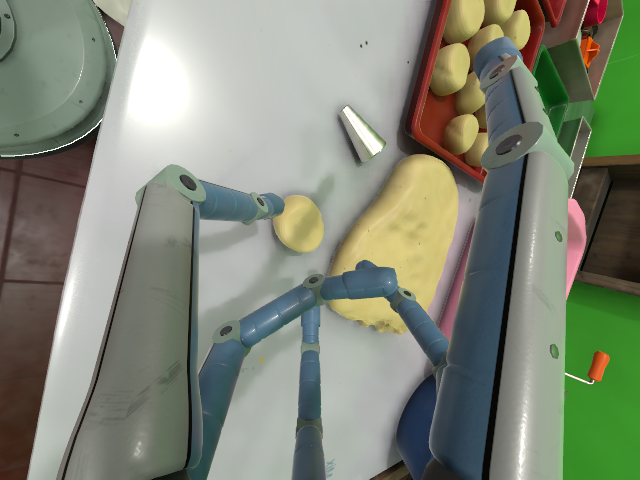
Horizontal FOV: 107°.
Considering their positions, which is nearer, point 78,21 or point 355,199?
point 355,199

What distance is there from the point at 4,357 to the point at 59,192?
498 mm

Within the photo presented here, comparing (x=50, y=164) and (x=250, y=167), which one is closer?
(x=250, y=167)

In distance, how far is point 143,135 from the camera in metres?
0.167

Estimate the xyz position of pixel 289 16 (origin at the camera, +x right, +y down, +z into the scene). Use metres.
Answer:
(-0.026, -0.191, 0.202)

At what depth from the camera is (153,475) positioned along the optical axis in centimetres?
3.0

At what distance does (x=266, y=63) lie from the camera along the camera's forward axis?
20.0 centimetres

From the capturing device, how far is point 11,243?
639 millimetres

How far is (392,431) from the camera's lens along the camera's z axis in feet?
1.463

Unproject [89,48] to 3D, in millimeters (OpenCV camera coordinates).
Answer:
(-454, -377, 466)

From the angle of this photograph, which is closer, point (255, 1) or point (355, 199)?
point (255, 1)

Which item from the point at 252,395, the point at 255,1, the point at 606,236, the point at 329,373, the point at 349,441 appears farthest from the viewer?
the point at 606,236

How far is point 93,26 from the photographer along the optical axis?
0.465m

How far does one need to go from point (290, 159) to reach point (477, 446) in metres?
0.229

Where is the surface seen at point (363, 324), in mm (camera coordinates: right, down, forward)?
(58, 113, 317)

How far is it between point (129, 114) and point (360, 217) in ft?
0.734

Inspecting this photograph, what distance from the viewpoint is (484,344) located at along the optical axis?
3.7 centimetres

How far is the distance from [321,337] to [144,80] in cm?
29.6

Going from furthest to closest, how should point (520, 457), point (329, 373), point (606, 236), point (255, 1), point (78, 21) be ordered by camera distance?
point (606, 236) → point (78, 21) → point (329, 373) → point (255, 1) → point (520, 457)

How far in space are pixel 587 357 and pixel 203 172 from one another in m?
1.012

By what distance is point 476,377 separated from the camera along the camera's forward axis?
0.035 meters

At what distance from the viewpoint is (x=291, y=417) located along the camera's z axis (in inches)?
11.78

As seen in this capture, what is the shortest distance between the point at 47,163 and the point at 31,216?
152 millimetres
